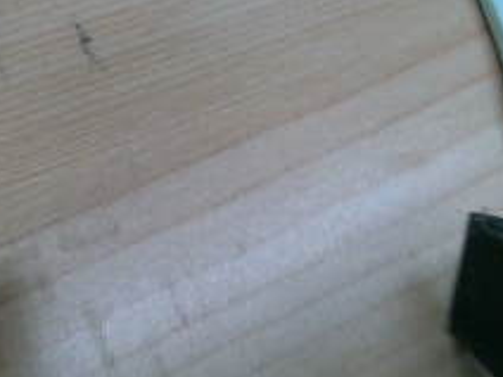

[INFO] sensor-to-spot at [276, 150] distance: 4.5 in
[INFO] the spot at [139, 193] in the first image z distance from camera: 4.2 in
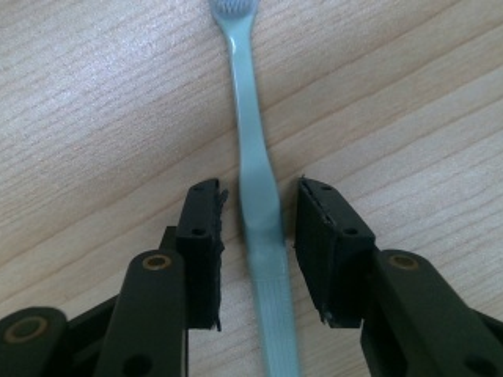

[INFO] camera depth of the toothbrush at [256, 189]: 3.9 in
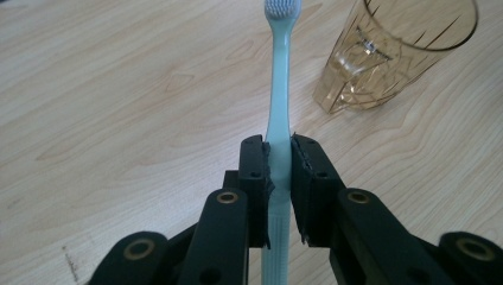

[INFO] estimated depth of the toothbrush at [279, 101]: 3.7 in
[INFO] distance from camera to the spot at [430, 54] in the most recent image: 6.3 in
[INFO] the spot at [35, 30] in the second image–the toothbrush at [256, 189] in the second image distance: 2.9 in
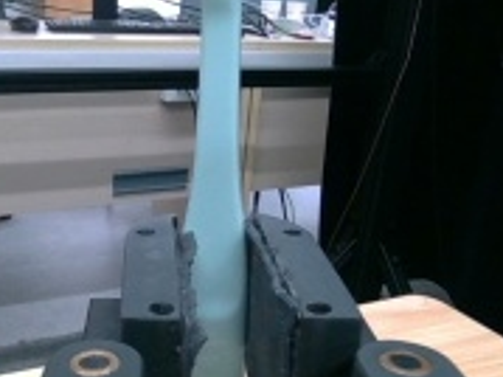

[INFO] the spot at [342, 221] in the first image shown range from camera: 4.3 in
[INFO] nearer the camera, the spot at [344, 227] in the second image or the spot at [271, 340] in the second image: the spot at [344, 227] in the second image
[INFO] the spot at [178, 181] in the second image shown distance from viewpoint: 4.1 in
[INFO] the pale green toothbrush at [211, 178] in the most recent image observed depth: 3.8 in
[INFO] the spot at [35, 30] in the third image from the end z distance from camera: 3.5 in
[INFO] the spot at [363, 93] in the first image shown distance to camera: 4.9 in
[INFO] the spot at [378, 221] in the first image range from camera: 4.4 in
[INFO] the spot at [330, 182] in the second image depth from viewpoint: 4.3 in
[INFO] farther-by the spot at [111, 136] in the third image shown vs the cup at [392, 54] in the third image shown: 2.6 in
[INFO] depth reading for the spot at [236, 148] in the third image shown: 9.4 in
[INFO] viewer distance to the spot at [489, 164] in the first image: 4.7 in
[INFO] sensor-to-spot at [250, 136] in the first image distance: 4.5 in
